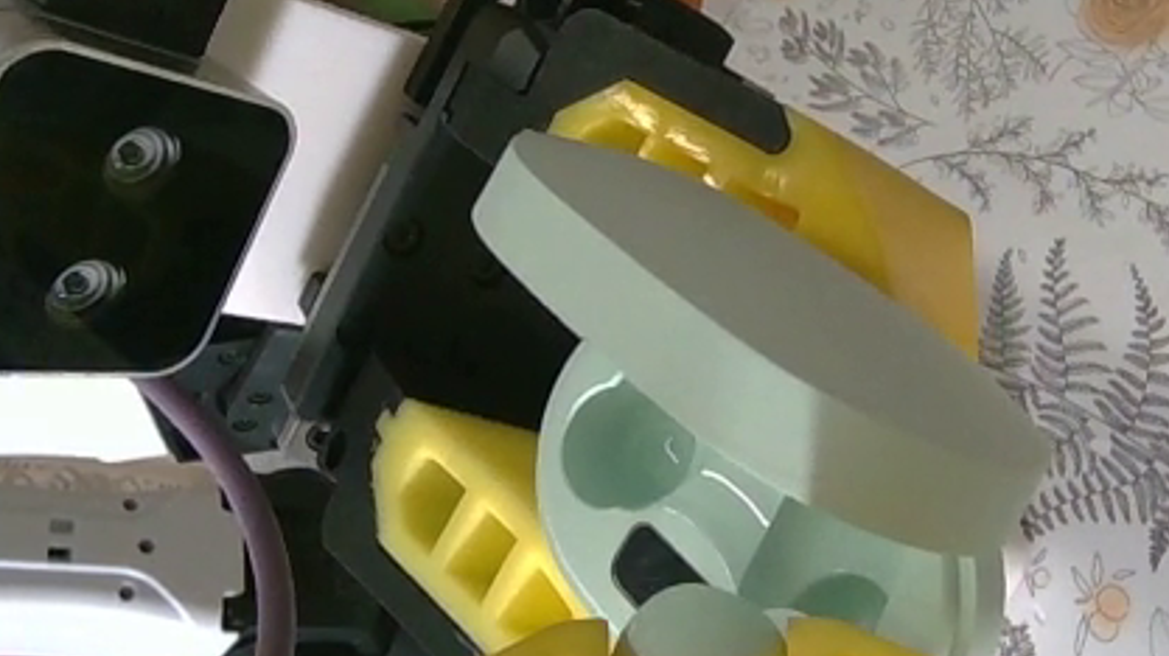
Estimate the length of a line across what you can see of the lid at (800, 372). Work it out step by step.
True span ≈ 5.3 cm
Edge pixels: (493, 171), (1019, 515)
Span in the image = √((1019 − 493)² + (515 − 171)²) = 628 px
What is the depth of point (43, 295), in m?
0.12
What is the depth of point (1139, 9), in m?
0.39
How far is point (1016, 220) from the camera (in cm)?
40.0
